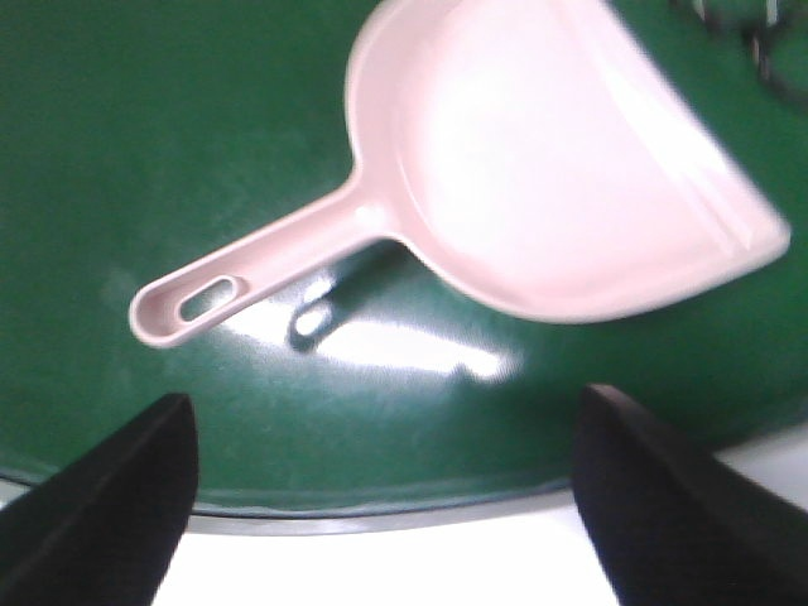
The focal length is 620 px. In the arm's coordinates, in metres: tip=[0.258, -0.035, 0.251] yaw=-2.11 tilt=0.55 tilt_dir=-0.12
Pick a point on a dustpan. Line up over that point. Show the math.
Dustpan: at (556, 150)
Spot straight below the gripper: (476, 377)
Error right in the image: about 0.045 m
Error up in the image: about 0.125 m
Image right, in the arm's axes = (cos(yaw), sin(yaw)) = (cos(-2.11), sin(-2.11)) = (-0.513, -0.858)
Image up, in the arm's axes = (-sin(yaw), cos(yaw)) = (0.858, -0.513)
Move = error right * image right + error up * image up = 0.045 * (-0.513, -0.858) + 0.125 * (0.858, -0.513) = (0.084, -0.103) m
New position = tip + move = (0.258, -0.035) + (0.084, -0.103) = (0.342, -0.138) m
Distance to move = sqrt(0.084^2 + (-0.103)^2) = 0.133 m
Lined up before the move (within 0.02 m)? 0.133 >= 0.02, so no
